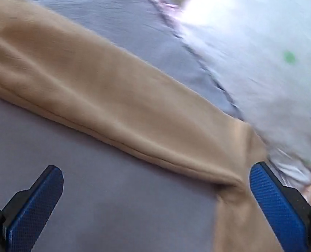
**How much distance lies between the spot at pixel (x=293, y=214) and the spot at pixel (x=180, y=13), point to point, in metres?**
0.393 m

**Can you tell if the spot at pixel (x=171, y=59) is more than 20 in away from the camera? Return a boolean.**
False

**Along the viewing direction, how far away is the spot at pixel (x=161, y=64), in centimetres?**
It's about 28.2 cm away.

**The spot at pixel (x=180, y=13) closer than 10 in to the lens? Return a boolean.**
False

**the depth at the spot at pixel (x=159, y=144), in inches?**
That's 7.7 in.

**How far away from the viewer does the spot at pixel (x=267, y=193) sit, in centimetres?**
9.2 cm, roughly.

